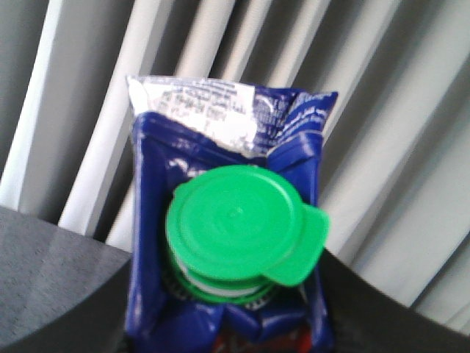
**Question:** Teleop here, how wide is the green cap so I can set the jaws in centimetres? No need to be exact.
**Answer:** 3 centimetres.

